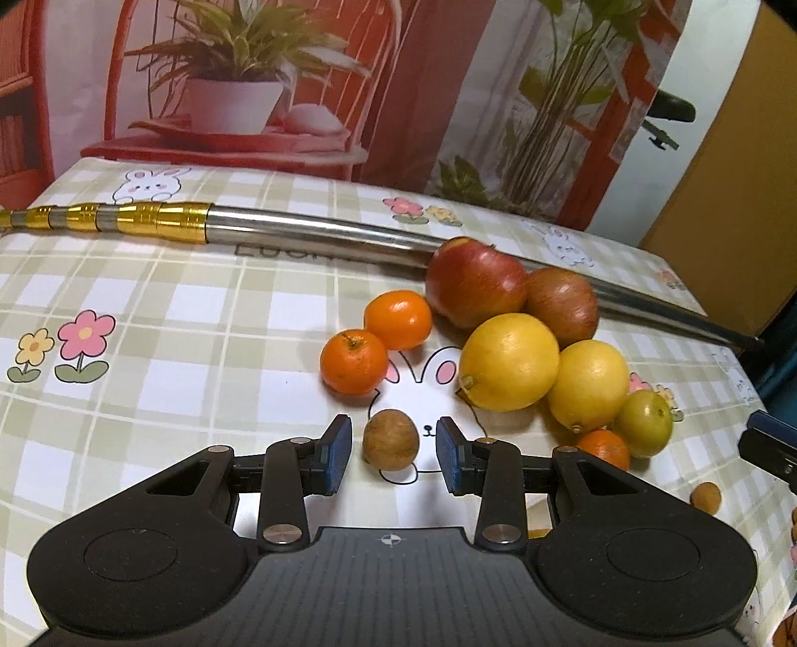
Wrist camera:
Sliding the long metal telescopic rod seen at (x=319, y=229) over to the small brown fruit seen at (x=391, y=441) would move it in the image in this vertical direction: down.
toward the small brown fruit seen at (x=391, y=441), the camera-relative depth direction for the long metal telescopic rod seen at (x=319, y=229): closer
